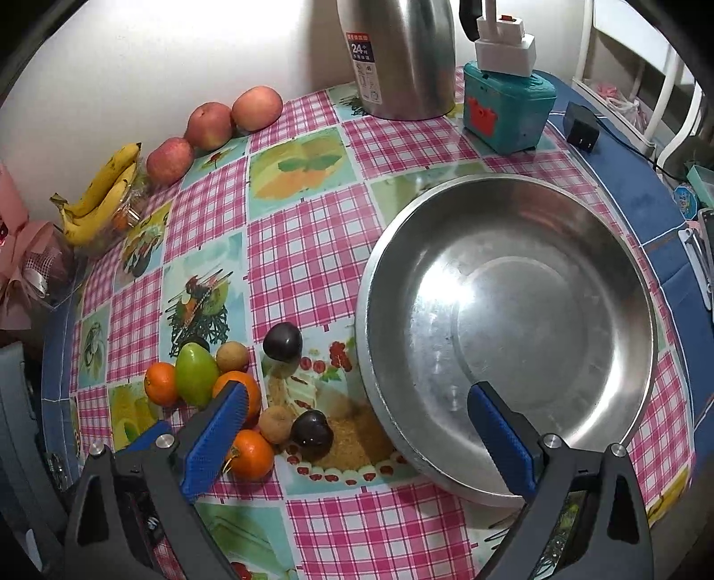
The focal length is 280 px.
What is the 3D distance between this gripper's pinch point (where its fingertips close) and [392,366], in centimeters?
4.2

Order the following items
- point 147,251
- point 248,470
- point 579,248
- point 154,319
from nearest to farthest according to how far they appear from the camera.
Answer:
point 248,470 → point 579,248 → point 154,319 → point 147,251

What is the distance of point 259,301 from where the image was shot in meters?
0.221

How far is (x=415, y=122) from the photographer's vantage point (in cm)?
26.3

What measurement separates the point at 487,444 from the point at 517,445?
0.021m

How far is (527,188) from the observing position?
0.177 meters

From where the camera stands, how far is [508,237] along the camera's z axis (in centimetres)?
19.5

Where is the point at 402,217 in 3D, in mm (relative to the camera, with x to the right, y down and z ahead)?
(32, -62, 182)

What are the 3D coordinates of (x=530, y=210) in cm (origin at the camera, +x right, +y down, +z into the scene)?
(14.6, -8.1, 18.6)

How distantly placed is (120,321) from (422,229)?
14.53 inches

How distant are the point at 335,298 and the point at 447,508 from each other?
175mm

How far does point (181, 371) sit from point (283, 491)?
4.60 inches

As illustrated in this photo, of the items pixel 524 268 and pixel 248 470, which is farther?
pixel 524 268

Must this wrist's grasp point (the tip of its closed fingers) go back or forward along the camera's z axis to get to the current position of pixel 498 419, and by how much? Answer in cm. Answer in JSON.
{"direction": "back", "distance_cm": 5.0}

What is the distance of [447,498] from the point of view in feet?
0.470

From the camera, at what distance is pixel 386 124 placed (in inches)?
10.63

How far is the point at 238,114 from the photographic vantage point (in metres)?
0.290

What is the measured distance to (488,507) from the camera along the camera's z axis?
0.132 meters

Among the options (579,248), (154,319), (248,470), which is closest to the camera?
(248,470)

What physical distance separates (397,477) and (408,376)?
0.233 feet

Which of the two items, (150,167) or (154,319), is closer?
(154,319)

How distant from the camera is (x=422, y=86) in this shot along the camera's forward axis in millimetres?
225

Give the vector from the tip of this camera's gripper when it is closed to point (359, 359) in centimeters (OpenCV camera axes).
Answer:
(0.1, -0.6, 2.6)

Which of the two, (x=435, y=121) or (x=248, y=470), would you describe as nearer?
(x=248, y=470)

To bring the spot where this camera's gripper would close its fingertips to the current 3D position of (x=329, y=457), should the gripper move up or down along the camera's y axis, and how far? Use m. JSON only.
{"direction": "down", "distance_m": 0.068}

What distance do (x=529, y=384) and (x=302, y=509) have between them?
18.6cm

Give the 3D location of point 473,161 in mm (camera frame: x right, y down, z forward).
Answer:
(118, -146, 228)
